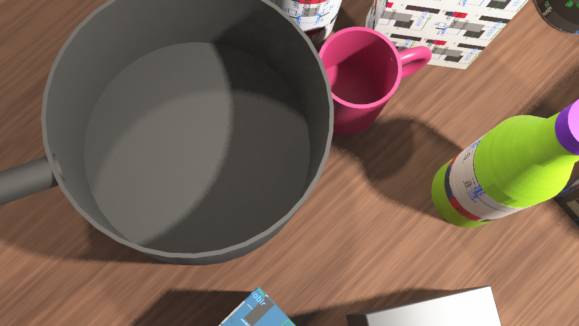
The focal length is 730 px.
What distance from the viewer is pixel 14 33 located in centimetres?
62.7

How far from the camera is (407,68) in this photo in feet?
2.02

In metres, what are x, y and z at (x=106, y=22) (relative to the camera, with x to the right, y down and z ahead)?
(-0.133, -0.102, 0.535)

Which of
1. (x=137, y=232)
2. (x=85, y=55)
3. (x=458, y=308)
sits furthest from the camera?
(x=137, y=232)

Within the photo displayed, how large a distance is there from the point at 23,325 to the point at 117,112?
0.18m

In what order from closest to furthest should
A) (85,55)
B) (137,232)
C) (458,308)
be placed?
(458,308), (85,55), (137,232)

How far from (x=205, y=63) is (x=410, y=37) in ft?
0.57

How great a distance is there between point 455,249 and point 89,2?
1.241 ft

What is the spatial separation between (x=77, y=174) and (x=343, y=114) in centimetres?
21.0

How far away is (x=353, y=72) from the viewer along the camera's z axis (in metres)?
0.64

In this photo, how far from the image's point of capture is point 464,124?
2.093ft

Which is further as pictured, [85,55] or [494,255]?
[494,255]

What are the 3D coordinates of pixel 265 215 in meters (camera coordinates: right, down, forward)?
(-0.020, 0.043, 0.606)

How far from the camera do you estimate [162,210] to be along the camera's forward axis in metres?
0.60

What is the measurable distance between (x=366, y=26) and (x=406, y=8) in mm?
100

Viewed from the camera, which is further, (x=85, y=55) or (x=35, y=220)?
(x=35, y=220)

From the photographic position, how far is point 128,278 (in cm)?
59.1

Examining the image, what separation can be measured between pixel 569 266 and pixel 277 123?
27.4 centimetres

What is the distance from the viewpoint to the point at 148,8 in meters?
0.55

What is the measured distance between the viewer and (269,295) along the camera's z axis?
1.957 ft

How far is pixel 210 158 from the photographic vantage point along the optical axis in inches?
24.10

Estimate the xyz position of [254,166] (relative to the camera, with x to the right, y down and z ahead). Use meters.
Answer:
(-0.029, 0.003, 0.613)

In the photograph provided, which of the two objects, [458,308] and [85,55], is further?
[85,55]
